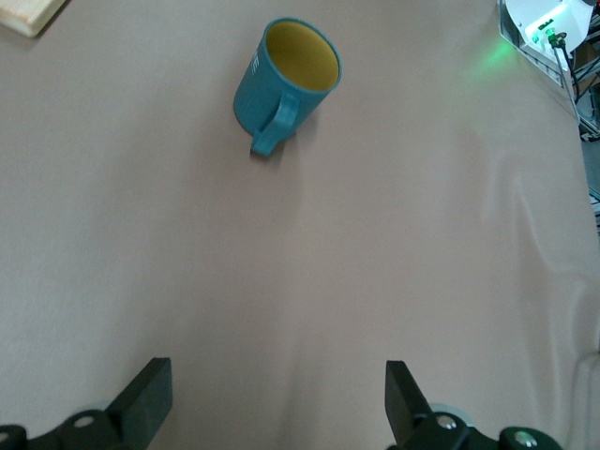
**Does the cutting board at column 25, row 16 need to be pushed right or left to be horizontally centred in the photo?**
Right

**With the gripper fingers opening to 6.6 in, is the cup too wide to fit between them?**
No

**Hey, in this wrist-cam shot, is the handle down or up from the cutting board at column 25, row 16?**
Down

**To reach the cutting board at column 25, row 16, which way would the handle need to slide across the image, right or left?**
Left

**The cutting board at column 25, row 16 stays put; if you carried the cup there, would you move it right or left across the image?**
Left

